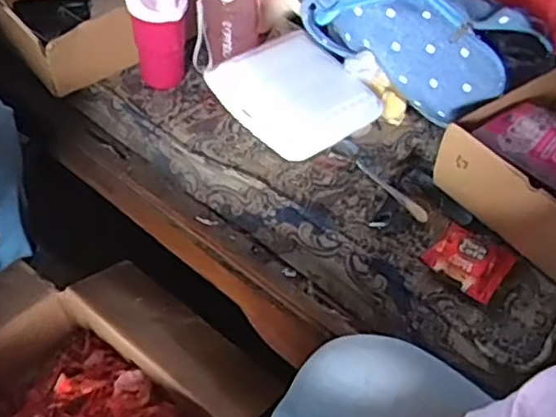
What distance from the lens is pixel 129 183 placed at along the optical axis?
0.88 meters

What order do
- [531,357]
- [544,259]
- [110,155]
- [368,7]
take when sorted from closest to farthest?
[531,357], [544,259], [368,7], [110,155]

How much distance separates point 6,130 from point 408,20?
50.9 centimetres

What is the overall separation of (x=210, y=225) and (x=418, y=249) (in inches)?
10.15

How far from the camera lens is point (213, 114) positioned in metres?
0.85

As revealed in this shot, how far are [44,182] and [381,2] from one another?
0.57m

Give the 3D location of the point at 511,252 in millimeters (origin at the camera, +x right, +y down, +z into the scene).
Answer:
(271, 52, 736)

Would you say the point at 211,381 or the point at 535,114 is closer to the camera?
the point at 535,114

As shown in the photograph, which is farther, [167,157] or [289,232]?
[167,157]

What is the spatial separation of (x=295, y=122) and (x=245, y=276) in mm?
199

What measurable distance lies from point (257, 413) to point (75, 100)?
0.50m

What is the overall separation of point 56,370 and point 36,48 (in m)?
0.44

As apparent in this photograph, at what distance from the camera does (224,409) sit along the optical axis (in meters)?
0.84

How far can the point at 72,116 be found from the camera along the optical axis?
0.92 metres

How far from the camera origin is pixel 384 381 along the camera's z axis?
50.1cm

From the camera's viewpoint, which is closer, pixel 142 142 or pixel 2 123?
pixel 2 123

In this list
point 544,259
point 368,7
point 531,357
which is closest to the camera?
point 531,357

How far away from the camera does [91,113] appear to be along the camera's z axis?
912 mm

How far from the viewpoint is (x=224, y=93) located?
789mm

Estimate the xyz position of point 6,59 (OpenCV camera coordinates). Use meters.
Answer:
(-0.382, -0.210, 0.921)

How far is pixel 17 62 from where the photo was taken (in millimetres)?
919

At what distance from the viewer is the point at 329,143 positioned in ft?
2.62

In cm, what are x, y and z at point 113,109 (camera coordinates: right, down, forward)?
(-22.3, -13.4, 88.3)
